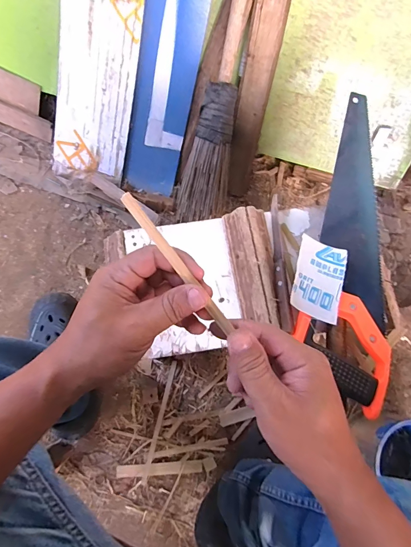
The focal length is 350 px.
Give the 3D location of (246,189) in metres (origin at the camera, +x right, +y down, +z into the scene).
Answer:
(0.095, -0.199, 0.810)

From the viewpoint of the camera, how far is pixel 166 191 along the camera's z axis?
0.80m

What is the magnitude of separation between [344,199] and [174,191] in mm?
429

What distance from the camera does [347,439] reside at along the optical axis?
0.24 meters

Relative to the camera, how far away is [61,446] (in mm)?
677

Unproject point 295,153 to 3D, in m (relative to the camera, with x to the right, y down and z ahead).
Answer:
(0.194, -0.260, 0.749)

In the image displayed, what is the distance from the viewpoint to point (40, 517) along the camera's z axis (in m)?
0.30

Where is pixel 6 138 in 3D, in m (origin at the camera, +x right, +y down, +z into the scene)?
(-0.497, -0.339, 0.830)

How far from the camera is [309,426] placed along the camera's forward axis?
234 millimetres

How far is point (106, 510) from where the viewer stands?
0.66 meters

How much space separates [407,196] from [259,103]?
43.4 centimetres

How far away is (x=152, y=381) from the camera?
28.23 inches

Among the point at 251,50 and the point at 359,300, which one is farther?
the point at 251,50

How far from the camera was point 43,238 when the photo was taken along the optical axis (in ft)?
2.55

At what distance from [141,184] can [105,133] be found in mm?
136

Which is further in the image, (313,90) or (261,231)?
(313,90)

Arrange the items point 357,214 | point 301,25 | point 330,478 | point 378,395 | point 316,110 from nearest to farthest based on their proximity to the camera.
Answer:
1. point 330,478
2. point 378,395
3. point 357,214
4. point 301,25
5. point 316,110

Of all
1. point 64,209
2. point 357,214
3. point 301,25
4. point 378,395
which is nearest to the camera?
point 378,395

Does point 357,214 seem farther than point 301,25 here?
No

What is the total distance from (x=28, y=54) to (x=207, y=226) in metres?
0.64

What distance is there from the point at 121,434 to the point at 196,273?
22.36 inches

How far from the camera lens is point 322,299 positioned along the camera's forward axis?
43.1 centimetres

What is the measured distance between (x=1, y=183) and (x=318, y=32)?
2.464 ft
